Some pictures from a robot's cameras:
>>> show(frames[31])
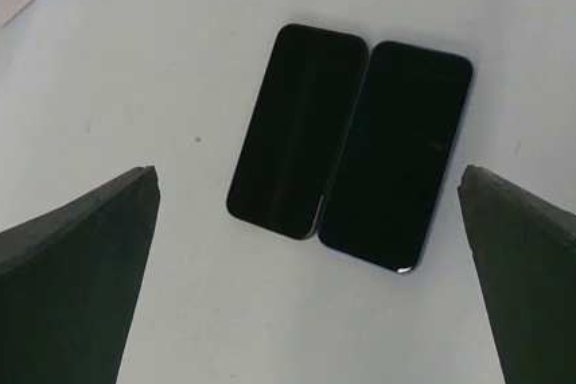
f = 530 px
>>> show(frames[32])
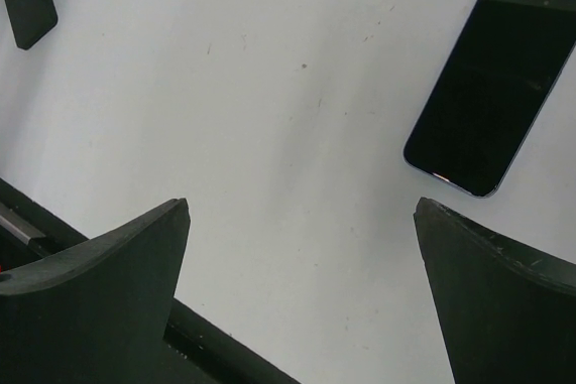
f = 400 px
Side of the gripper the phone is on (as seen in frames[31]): right
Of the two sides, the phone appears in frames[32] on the right.
